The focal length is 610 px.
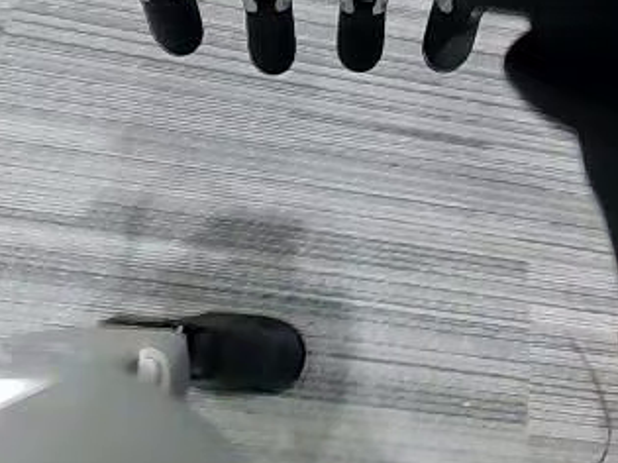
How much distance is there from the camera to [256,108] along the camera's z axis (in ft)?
1.928

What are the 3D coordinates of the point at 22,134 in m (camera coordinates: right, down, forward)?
(-0.261, -0.089, 0.555)

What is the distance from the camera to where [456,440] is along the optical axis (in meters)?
0.570

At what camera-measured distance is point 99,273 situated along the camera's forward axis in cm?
54.7

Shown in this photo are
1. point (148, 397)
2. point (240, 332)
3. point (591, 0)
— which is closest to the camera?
point (591, 0)

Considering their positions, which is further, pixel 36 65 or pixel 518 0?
pixel 36 65

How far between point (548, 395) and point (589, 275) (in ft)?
0.403

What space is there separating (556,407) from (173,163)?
42.1 centimetres

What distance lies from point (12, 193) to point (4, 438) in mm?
392

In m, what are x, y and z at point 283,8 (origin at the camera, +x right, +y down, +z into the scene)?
(-0.008, -0.068, 0.181)

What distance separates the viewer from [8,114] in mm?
555

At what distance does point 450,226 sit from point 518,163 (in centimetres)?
10.0

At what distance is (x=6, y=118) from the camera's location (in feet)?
1.820

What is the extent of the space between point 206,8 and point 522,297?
0.418 metres

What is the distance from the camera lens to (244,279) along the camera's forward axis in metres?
0.562

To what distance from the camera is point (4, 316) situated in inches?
20.99

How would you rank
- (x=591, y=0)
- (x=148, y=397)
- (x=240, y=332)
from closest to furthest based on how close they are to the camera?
1. (x=591, y=0)
2. (x=148, y=397)
3. (x=240, y=332)

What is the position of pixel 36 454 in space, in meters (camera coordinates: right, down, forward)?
(-0.087, 0.070, 0.203)

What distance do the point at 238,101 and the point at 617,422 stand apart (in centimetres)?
46.8

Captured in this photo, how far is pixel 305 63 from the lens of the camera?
60.1cm

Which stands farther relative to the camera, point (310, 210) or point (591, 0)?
point (310, 210)

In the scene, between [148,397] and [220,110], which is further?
[220,110]

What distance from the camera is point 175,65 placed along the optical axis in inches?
22.94
